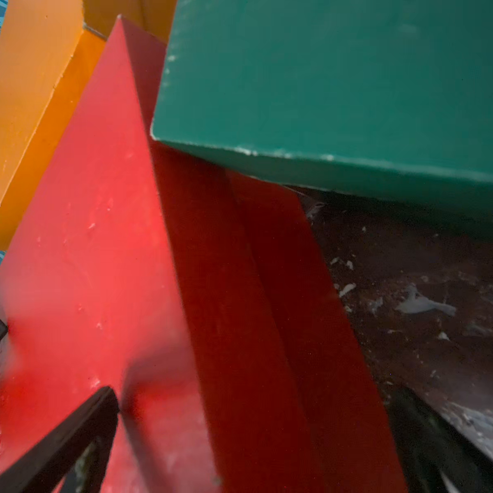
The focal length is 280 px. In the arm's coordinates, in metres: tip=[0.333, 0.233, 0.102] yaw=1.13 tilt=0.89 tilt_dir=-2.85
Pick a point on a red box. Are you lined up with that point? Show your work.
Red box: pixel (86, 256)
Going straight down, the gripper lands at: (253, 400)
Gap right in the picture ≈ -0.075 m
Gap up in the picture ≈ 0.047 m
Picture right, in the arm's axes = (cos(yaw), sin(yaw)) = (cos(1.13), sin(1.13)) = (0.427, 0.904)
Picture up, in the arm's axes = (-sin(yaw), cos(yaw)) = (-0.904, 0.427)
Move = gap right × picture right + gap up × picture up = -0.075 × (0.427, 0.904) + 0.047 × (-0.904, 0.427) = (-0.075, -0.048) m
Goal = tip + move = (0.333, 0.233) + (-0.075, -0.048) = (0.258, 0.185) m
Length of the move = √((-0.075)² + (-0.048)²) = 0.089 m
Lined up (within 0.02 m)? 0.089 ≥ 0.02, so no
